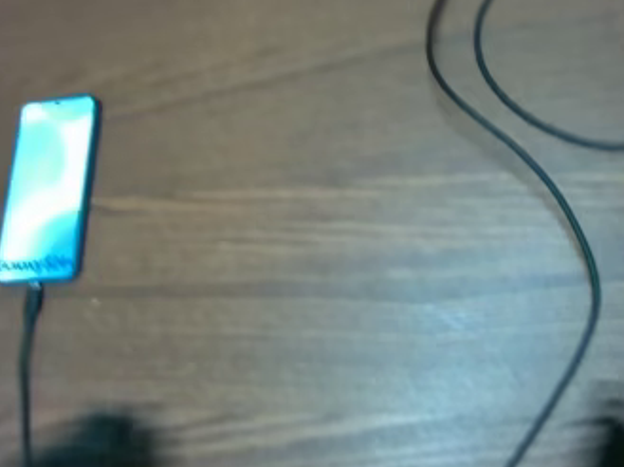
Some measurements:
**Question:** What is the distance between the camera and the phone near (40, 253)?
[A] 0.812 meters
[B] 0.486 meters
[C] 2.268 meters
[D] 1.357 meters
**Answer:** B

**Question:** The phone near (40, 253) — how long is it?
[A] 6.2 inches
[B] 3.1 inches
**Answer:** A

